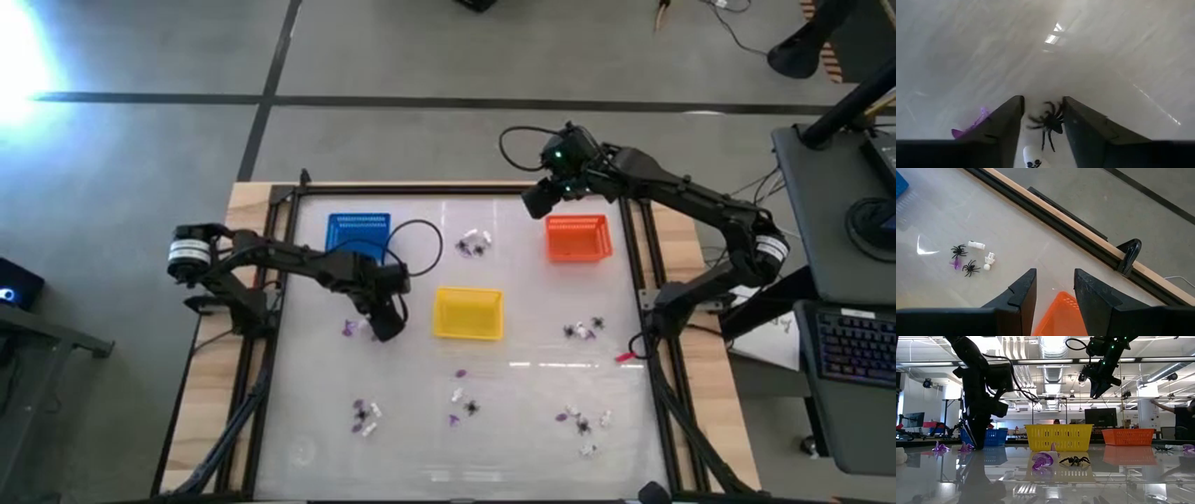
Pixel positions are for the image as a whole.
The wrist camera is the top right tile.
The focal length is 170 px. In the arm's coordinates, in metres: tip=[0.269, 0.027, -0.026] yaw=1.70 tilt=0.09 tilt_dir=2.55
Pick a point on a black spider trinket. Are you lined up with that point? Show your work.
Black spider trinket: pixel (1048, 122)
Spot straight below the gripper: (1041, 103)
Error right in the picture: about 0.001 m
Error up in the picture: about -0.002 m
Picture right, in the arm's axes = (cos(yaw), sin(yaw)) = (cos(1.70), sin(1.70)) = (-0.129, 0.992)
Picture up, in the arm's axes = (-sin(yaw), cos(yaw)) = (-0.992, -0.129)
Move = error right * picture right + error up * picture up = 0.001 * (-0.129, 0.992) + (-0.002) * (-0.992, -0.129) = (0.002, 0.001) m
New position = tip + move = (0.269, 0.027) + (0.002, 0.001) = (0.271, 0.028) m
Distance to move = sqrt(0.002^2 + 0.001^2) = 0.002 m
Lined up (within 0.02 m)? 0.002 < 0.02, so yes
